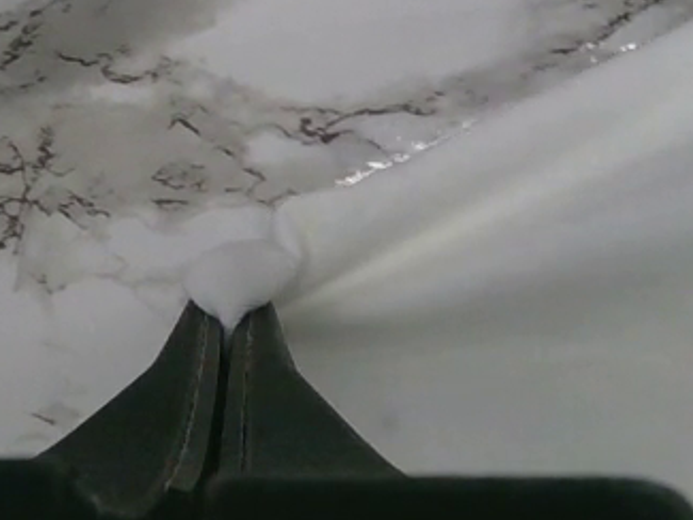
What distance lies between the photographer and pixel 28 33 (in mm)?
210

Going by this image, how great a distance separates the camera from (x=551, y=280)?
18.0 cm

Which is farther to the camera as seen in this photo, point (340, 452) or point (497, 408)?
point (497, 408)

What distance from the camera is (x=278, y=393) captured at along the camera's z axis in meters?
0.099

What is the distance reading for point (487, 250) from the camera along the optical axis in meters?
0.179

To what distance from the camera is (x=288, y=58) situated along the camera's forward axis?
0.632 ft

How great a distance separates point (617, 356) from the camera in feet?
0.594

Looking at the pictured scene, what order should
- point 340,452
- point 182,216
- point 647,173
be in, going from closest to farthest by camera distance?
point 340,452 → point 647,173 → point 182,216

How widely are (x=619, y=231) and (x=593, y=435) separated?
0.044 m

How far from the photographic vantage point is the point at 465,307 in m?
0.183

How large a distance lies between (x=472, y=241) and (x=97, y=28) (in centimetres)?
10.8

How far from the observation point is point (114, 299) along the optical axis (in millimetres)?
210

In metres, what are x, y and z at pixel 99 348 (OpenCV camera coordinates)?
(-0.064, 0.023, 0.212)

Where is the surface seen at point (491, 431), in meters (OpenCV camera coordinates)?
(0.031, 0.037, 0.187)

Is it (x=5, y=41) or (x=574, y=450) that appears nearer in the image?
(x=574, y=450)

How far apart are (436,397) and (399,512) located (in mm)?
158

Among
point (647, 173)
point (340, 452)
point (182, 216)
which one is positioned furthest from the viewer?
point (182, 216)

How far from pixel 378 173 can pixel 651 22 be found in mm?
63

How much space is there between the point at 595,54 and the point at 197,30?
0.300ft

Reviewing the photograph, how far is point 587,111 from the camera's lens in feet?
0.563

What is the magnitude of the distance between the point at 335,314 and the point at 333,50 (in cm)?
6.0

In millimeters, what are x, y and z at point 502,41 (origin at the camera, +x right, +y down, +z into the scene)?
(33, -47, 181)

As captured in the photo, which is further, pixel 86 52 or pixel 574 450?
pixel 86 52
